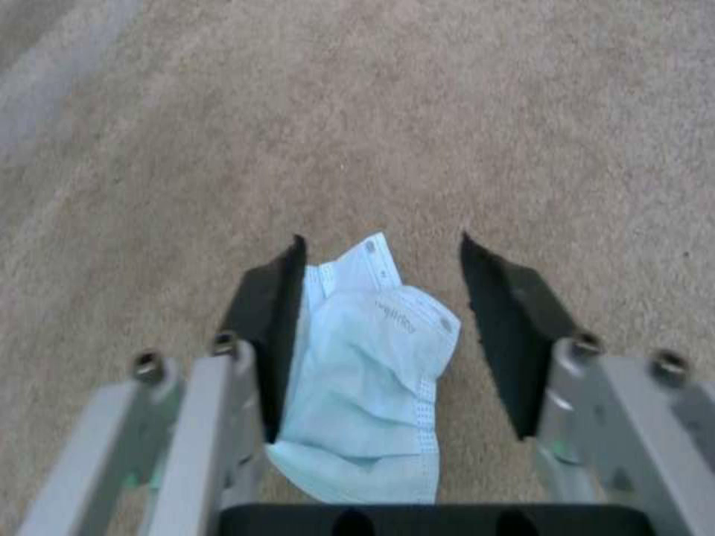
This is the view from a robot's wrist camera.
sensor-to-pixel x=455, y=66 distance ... 10.1 inches.
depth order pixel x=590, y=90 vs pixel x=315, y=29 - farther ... Pixel x=315, y=29.
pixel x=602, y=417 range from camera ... 2.9 inches.
